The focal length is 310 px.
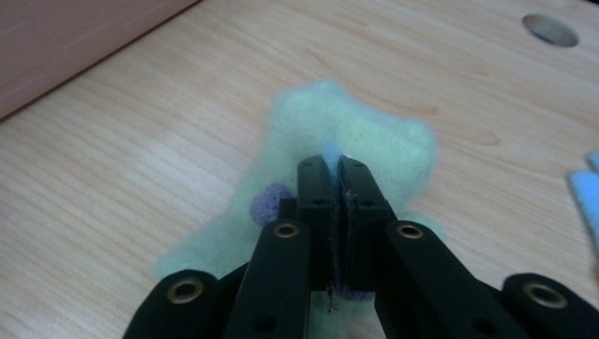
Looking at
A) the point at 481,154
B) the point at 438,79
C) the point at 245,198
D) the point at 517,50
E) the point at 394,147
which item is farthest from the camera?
the point at 517,50

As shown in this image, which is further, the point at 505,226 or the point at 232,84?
the point at 232,84

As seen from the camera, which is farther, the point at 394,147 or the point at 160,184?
the point at 160,184

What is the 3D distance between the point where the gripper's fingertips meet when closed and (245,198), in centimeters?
4.9

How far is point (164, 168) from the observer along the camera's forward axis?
154 millimetres

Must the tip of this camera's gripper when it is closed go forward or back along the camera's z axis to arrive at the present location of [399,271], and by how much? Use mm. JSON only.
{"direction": "back", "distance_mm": 52}

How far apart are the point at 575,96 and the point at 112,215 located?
1.024 feet

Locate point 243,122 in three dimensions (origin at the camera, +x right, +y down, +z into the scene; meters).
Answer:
(-0.032, -0.027, 0.175)

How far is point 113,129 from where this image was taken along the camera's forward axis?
0.532 ft

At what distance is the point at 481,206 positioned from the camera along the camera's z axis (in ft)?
0.540

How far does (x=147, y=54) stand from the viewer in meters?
0.195

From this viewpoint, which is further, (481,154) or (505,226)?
(481,154)

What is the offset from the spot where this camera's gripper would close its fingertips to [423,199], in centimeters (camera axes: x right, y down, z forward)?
(5.7, 1.0, 5.0)

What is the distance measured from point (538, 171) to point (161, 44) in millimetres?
250

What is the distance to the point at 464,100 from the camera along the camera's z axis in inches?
8.21

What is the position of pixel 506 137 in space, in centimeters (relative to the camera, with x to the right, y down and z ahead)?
(13.3, -2.0, 19.5)

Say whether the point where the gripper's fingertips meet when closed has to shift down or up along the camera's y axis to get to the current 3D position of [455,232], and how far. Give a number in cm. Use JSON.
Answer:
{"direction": "down", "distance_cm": 2.5}

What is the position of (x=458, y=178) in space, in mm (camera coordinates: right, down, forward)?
(90, 5, 173)

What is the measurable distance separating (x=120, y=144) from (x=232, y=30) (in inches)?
4.51

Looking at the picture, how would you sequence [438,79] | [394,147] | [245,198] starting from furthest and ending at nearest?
[438,79] > [245,198] > [394,147]

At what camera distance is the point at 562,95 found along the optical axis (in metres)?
0.226

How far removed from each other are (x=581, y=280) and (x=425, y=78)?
14.4 centimetres

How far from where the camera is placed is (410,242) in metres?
0.065

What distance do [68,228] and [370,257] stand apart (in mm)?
131

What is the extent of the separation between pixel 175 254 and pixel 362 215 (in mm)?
91

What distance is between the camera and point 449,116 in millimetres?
199

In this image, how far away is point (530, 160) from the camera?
0.187 m
